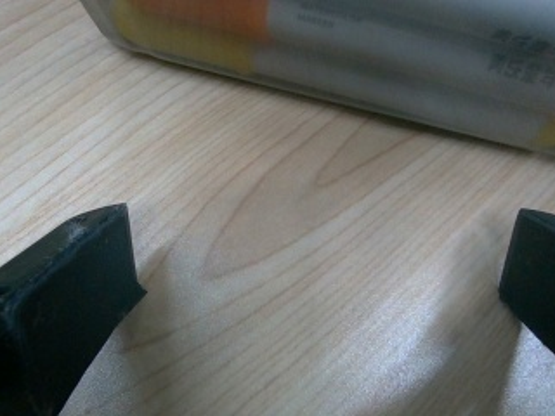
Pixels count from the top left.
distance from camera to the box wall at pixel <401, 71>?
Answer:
approximately 10.2 cm
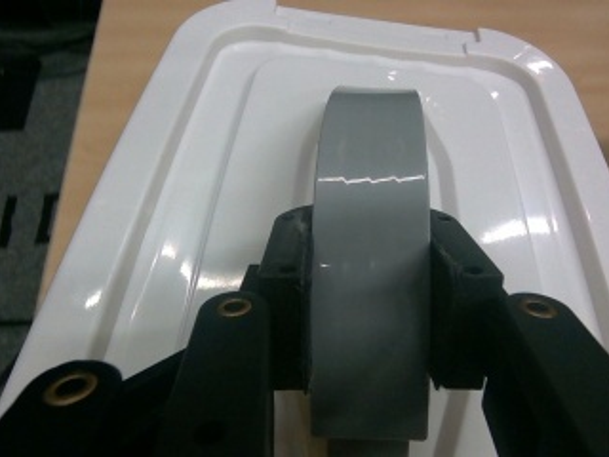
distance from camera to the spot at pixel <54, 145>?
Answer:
approximately 109.8 cm
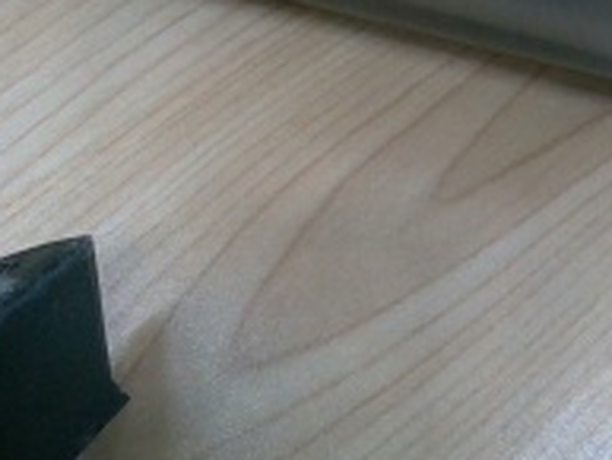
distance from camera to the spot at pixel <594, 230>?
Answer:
approximately 10.6 cm
